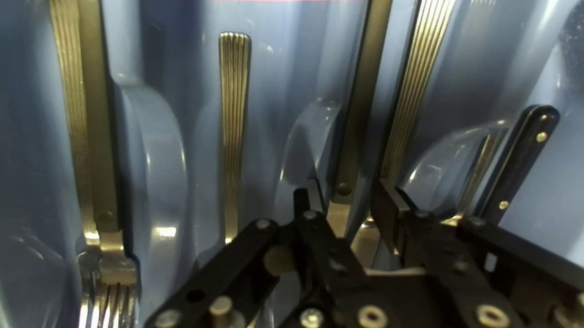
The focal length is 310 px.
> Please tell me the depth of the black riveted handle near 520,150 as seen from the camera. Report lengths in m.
0.163
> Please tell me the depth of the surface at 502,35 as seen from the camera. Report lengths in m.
0.138
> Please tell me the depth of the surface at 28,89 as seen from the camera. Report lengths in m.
0.141
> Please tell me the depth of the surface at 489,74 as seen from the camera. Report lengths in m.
0.147
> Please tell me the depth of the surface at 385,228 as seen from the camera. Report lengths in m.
0.144
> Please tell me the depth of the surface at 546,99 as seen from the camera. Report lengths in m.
0.156
